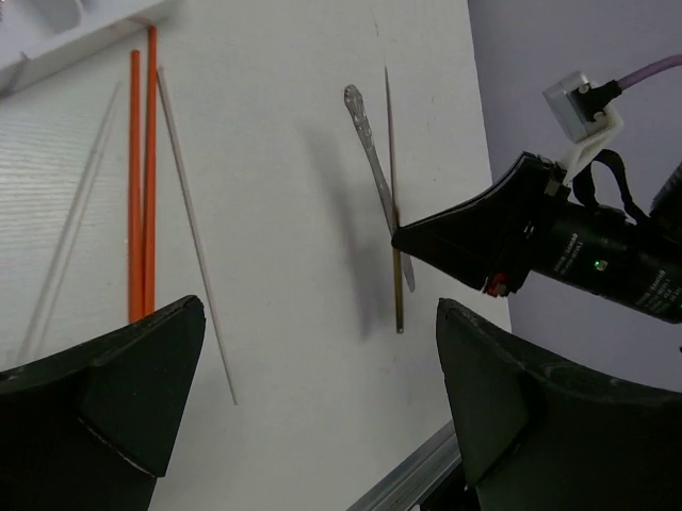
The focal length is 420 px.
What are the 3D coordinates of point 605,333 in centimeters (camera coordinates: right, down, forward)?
(42.5, 11.6, 64.5)

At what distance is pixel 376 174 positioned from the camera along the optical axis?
0.44 m

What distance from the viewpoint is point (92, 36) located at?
211 millimetres

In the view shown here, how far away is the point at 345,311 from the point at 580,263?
7.67 inches

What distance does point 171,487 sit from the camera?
257 mm

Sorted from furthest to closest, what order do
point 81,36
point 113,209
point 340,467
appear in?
point 340,467 → point 113,209 → point 81,36

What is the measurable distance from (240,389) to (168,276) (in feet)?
0.32

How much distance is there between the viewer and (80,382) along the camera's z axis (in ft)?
0.26

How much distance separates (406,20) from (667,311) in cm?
42.7

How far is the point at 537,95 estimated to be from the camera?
0.67 meters

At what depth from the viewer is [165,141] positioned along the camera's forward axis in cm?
27.3

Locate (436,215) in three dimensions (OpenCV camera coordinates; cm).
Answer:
(8.0, -3.4, 32.6)

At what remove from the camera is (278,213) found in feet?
1.11

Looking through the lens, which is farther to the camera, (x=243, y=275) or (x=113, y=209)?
(x=243, y=275)

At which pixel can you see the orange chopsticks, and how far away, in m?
(150, 171), 0.260 m

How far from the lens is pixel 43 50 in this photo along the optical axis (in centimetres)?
18.8

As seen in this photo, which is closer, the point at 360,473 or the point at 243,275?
the point at 243,275

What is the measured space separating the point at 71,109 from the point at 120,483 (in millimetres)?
219
